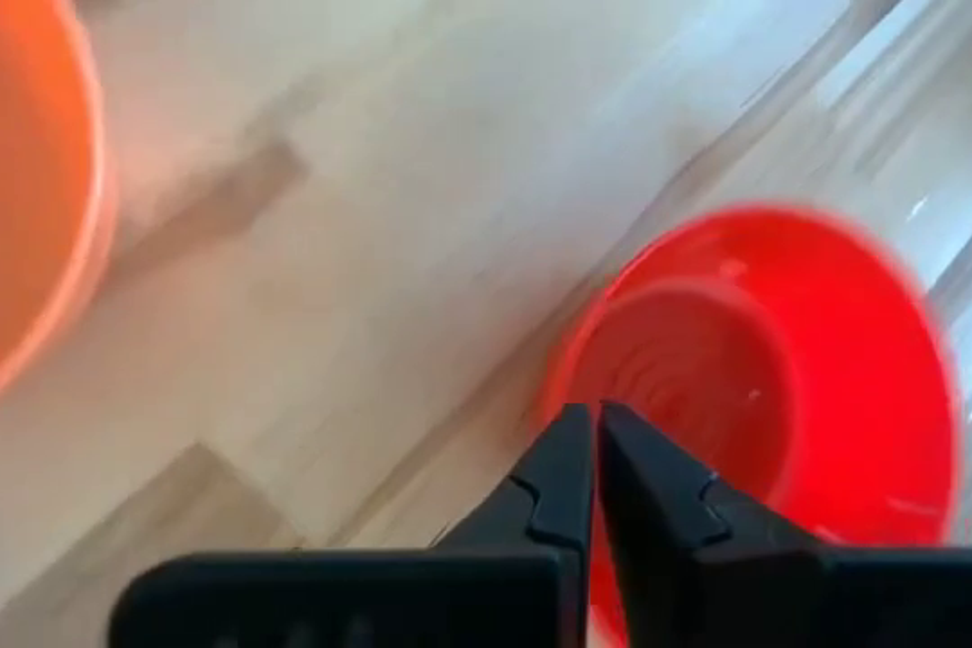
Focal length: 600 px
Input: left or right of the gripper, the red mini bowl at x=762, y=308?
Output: Right, judging by the image.
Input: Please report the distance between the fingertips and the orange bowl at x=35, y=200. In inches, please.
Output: The fingertips are 5.2 inches from the orange bowl at x=35, y=200.
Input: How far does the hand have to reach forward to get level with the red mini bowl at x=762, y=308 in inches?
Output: 3.2 inches more.
